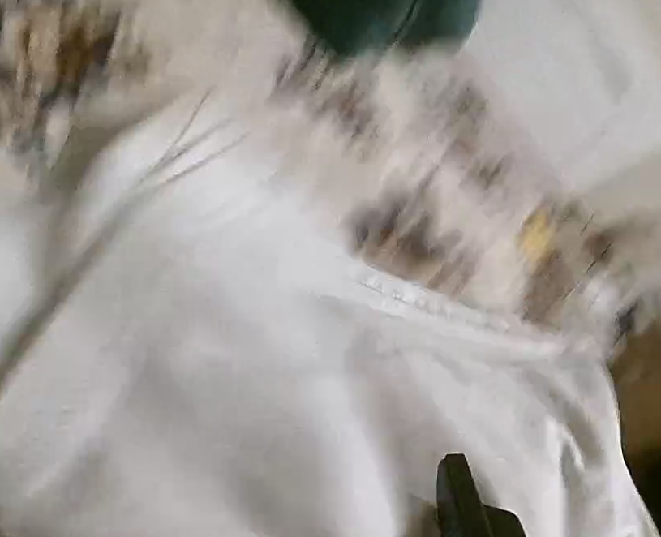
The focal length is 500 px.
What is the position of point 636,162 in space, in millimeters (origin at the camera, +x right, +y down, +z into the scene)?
(822, -318, 1140)

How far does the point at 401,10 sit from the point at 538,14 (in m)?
0.57

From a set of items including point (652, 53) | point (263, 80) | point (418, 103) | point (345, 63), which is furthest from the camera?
point (652, 53)

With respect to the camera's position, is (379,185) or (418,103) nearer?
(379,185)

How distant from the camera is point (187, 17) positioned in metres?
0.46

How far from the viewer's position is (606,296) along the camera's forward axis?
1278mm

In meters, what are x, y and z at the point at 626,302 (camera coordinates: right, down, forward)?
(0.863, 0.081, 1.252)

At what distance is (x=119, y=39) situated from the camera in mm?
381

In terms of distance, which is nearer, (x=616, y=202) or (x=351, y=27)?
(x=351, y=27)

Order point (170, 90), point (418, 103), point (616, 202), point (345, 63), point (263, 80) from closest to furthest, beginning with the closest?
point (170, 90), point (263, 80), point (345, 63), point (418, 103), point (616, 202)

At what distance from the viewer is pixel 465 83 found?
1060 millimetres

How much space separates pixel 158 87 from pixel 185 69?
0.04 metres

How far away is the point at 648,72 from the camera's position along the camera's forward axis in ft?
3.26

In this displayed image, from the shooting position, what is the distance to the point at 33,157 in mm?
294

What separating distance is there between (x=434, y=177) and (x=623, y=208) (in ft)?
2.84

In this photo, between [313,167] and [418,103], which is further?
[418,103]

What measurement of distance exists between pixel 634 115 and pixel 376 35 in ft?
2.75

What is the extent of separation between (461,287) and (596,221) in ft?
2.96

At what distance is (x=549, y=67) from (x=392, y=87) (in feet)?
1.88

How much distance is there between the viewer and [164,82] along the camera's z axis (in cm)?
40.6

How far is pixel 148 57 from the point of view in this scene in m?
0.40

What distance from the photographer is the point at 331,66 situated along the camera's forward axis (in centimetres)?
63.2

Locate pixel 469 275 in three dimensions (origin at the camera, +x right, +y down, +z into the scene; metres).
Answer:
(0.201, 0.008, 0.691)
